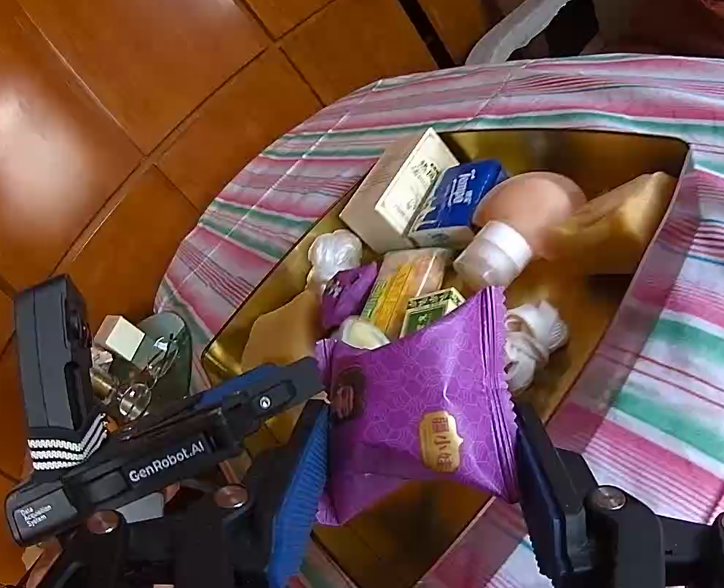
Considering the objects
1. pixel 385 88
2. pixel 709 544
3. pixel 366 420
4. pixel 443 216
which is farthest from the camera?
pixel 385 88

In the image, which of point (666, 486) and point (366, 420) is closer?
point (366, 420)

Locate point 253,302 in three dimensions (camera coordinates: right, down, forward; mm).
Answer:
(-91, 7, 368)

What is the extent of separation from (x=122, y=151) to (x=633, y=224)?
2.904 feet

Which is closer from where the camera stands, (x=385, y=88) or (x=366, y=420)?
(x=366, y=420)

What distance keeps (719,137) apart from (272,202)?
57.4cm

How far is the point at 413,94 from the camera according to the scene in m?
0.61

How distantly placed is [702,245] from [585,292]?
0.08 m

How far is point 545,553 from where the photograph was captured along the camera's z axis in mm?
71

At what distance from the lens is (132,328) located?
0.63 m

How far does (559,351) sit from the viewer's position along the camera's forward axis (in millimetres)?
226

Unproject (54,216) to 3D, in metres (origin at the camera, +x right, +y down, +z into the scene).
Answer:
(-0.610, -0.149, 0.721)

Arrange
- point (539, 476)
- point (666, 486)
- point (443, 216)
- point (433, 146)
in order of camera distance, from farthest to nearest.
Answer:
point (433, 146) → point (443, 216) → point (666, 486) → point (539, 476)

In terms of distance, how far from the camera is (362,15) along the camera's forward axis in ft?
3.25

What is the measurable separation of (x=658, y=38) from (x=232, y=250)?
28.88 inches

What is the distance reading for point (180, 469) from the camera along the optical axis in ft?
0.51

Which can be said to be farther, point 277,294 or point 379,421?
point 277,294

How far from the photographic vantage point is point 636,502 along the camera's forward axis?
0.07m

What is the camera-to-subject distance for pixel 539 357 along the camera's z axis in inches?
7.90

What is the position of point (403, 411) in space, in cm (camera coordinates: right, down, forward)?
(0.9, 2.8, 10.2)

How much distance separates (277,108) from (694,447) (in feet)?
3.26

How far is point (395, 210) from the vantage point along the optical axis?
33.6cm

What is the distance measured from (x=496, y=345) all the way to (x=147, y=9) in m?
0.98
